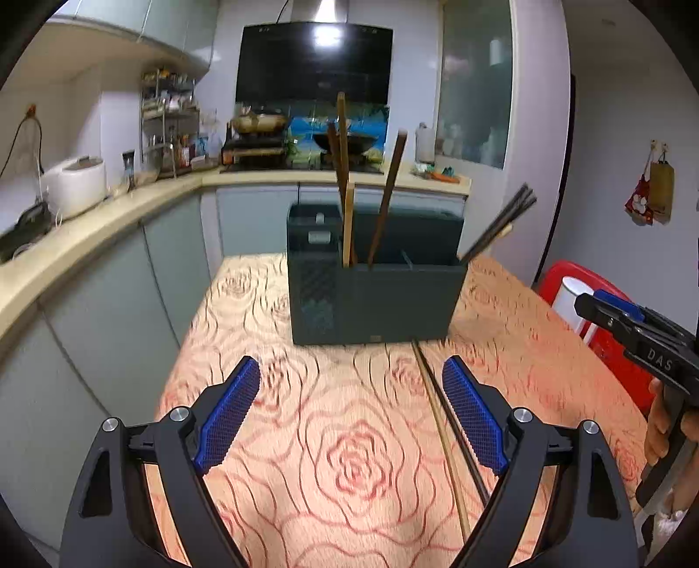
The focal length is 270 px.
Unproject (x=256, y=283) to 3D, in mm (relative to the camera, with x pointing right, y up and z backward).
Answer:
(-165, 12, -460)

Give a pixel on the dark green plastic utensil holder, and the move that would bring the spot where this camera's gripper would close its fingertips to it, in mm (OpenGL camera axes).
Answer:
(376, 289), offset (31, 36, -166)

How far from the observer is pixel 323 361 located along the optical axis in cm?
31.6

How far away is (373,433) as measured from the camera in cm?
23.4

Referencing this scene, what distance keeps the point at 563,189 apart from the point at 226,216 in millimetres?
2475

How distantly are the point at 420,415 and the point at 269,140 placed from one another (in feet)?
3.985

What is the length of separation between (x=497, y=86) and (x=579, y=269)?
31.14 inches

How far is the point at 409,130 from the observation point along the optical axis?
4.667 feet

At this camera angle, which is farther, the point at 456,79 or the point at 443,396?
the point at 456,79

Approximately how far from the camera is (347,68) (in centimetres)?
110.0

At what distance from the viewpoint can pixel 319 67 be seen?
1.080 metres

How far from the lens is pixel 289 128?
1.358 m

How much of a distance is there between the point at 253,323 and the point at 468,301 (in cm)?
36.4

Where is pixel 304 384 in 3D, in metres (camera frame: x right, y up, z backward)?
(-0.049, -0.104, -0.283)

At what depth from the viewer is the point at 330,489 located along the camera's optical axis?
18.1 cm

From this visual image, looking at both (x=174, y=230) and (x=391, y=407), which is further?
(x=174, y=230)

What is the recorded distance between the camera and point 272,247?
1169mm

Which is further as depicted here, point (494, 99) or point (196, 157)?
point (196, 157)

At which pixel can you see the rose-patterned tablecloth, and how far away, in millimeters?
(350, 463), 205 millimeters
